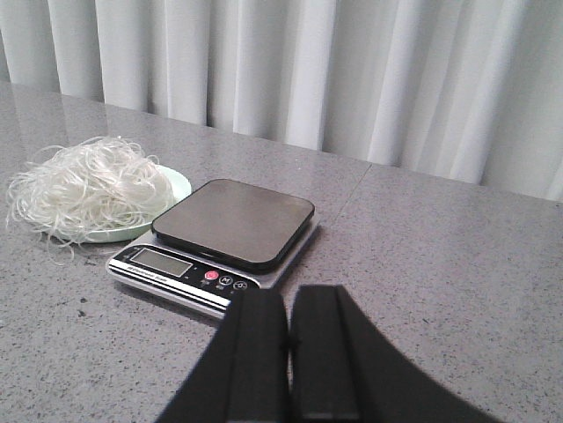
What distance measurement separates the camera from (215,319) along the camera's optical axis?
1.216 ft

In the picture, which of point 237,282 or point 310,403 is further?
point 237,282

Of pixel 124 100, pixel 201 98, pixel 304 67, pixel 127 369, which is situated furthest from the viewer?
pixel 124 100

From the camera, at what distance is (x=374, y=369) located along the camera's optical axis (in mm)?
74

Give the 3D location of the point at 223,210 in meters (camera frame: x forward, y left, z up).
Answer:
(0.478, 0.062, -0.010)

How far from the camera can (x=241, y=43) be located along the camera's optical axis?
74.5cm

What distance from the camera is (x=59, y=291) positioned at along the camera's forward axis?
0.394 metres

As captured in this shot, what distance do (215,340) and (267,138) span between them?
0.775 metres

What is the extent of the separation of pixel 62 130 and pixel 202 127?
9.57 inches

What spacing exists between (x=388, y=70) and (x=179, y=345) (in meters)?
0.524

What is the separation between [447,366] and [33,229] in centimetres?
43.4

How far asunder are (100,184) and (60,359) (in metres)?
0.190

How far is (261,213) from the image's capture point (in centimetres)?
47.5

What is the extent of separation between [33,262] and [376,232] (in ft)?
1.223

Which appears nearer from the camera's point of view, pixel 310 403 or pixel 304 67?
pixel 310 403

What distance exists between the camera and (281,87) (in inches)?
31.47

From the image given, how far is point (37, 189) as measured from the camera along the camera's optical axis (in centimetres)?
47.0

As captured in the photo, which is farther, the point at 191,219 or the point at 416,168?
the point at 416,168

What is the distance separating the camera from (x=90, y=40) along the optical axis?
3.028 ft

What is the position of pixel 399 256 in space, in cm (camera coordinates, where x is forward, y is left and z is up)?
(48.1, -13.4, -6.2)

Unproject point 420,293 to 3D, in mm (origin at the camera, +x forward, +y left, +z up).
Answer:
(426, -138, -91)

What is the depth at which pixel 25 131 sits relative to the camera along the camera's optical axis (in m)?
0.741

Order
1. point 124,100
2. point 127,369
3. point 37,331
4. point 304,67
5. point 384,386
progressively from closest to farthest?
point 384,386, point 127,369, point 37,331, point 304,67, point 124,100
